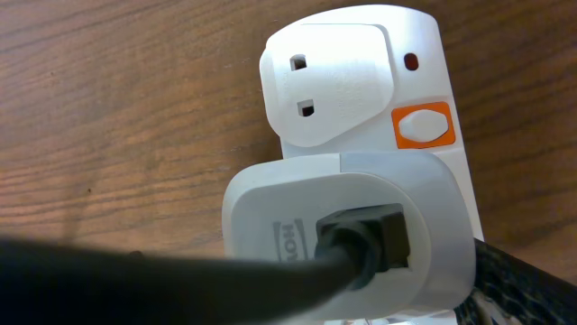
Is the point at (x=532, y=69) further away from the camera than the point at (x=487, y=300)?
Yes
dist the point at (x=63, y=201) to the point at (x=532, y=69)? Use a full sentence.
The real-world distance between the point at (x=63, y=201) and the point at (x=532, y=69) is approximately 9.9 inches.
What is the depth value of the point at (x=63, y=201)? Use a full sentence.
The camera's distance to the point at (x=63, y=201) comes out to 7.1 inches.
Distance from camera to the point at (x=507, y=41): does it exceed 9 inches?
No
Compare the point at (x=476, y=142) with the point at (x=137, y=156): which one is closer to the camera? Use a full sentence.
The point at (x=476, y=142) and the point at (x=137, y=156) differ in depth, and the closer of them is the point at (x=476, y=142).
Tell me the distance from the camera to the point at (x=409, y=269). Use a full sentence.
The camera's distance to the point at (x=409, y=269) comes out to 2.8 inches.
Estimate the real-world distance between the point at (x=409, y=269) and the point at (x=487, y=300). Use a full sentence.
Going straight from the point at (x=409, y=269) to the point at (x=487, y=300) covers 0.7 inches.
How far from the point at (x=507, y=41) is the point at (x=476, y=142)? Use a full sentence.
The distance separating the point at (x=476, y=142) and the point at (x=507, y=41) is roughly 1.7 inches.
